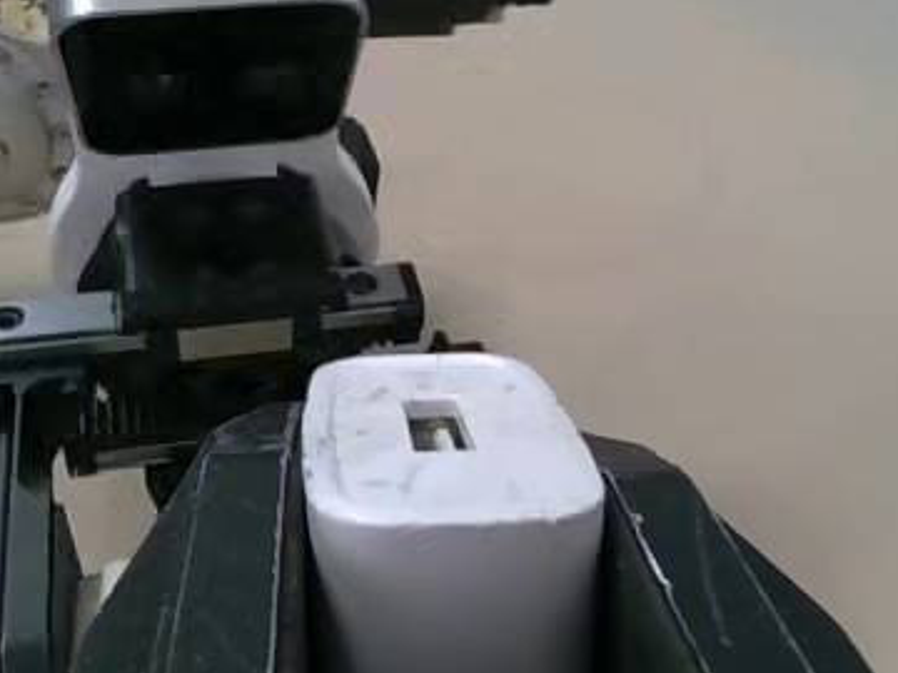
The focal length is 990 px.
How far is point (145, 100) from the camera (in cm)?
14.6
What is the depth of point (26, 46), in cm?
22.1
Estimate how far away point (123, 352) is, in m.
0.161
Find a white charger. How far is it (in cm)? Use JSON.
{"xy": [447, 472], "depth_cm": 7.4}
